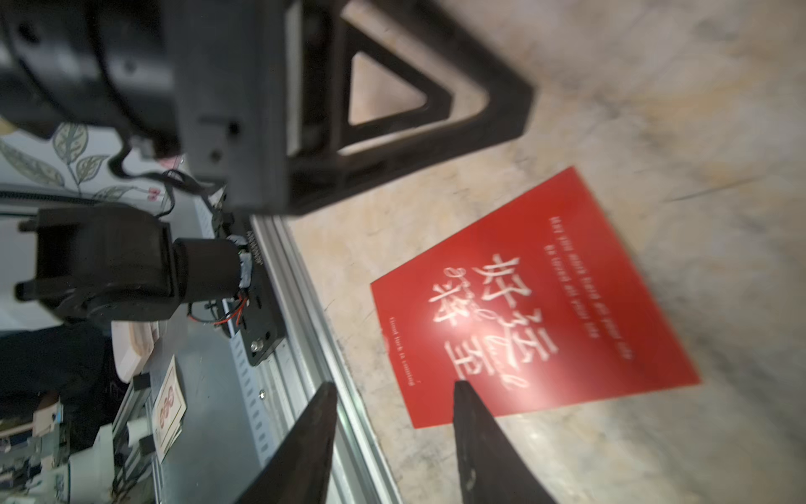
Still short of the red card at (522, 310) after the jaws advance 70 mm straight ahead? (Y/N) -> N
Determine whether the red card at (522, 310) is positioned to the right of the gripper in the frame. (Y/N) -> Y
